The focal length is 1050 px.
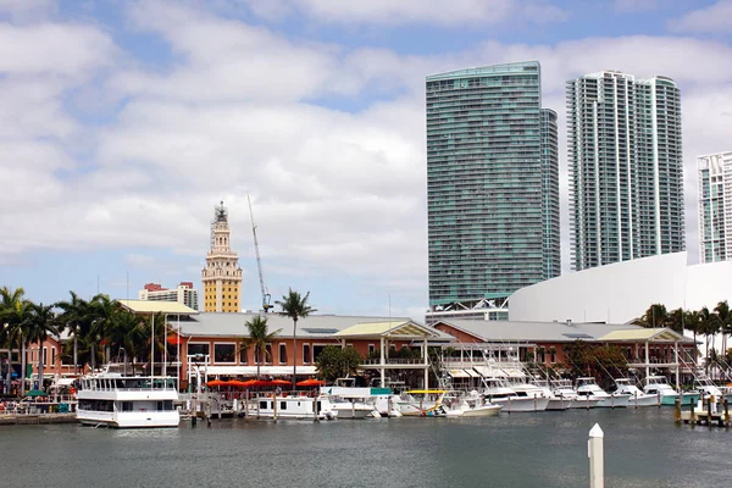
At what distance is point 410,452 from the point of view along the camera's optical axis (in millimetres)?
78062

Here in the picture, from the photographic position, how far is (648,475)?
214ft

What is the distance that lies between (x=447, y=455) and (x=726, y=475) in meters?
19.8

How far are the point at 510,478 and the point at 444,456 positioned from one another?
37.3 ft

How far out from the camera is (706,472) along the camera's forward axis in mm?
66125

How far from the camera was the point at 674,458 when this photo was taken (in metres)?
73.8

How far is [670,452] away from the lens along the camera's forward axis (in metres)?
77.6

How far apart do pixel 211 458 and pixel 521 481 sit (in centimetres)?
2294

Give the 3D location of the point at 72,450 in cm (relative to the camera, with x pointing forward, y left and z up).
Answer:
(7888, 2201, -1551)

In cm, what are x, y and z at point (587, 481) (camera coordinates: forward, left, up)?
(6253, -1317, -1411)

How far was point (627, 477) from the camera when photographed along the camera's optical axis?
63875 millimetres

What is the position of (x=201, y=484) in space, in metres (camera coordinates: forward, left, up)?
(62.53, 9.76, -14.33)

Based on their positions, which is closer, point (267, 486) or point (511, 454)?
point (267, 486)

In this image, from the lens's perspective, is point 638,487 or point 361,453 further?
point 361,453

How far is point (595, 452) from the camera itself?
32.9 metres

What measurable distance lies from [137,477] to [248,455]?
11766 mm

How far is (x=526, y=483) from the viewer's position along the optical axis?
62406 millimetres

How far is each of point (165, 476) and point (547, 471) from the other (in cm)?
2426

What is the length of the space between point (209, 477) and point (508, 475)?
18.7 m

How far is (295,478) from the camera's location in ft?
213

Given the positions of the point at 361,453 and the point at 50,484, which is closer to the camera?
the point at 50,484
